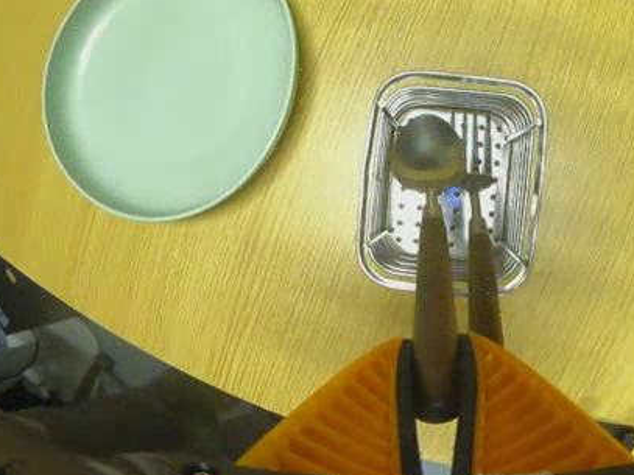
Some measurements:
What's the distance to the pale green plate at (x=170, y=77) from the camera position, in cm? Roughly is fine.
Close to 34 cm.
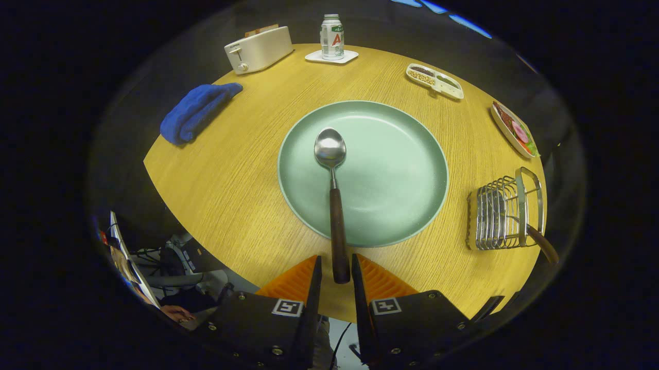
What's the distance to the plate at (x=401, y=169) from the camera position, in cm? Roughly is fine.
Close to 20 cm.
